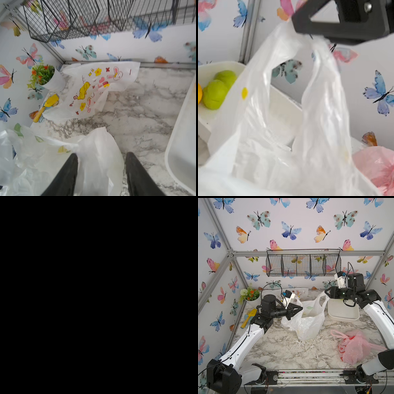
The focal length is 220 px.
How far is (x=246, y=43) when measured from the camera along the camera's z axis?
2.830 ft

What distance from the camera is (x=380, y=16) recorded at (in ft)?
0.54

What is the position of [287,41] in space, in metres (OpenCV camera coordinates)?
(-0.007, -0.043, 0.194)

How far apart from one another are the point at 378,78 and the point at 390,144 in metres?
0.23

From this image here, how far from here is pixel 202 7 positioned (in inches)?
25.40

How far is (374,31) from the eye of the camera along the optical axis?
16.9cm

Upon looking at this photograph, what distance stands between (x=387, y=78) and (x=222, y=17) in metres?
0.54

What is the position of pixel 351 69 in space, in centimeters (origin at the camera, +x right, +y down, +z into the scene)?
(18.3, -8.5, 74.4)

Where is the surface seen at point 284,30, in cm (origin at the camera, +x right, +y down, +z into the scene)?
(-0.9, -5.1, 19.4)

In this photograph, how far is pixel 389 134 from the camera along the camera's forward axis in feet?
2.48

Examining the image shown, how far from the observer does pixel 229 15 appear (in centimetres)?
75.0

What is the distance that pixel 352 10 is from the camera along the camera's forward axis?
18.9cm

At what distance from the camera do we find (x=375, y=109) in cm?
75.1

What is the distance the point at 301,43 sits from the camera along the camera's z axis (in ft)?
0.64
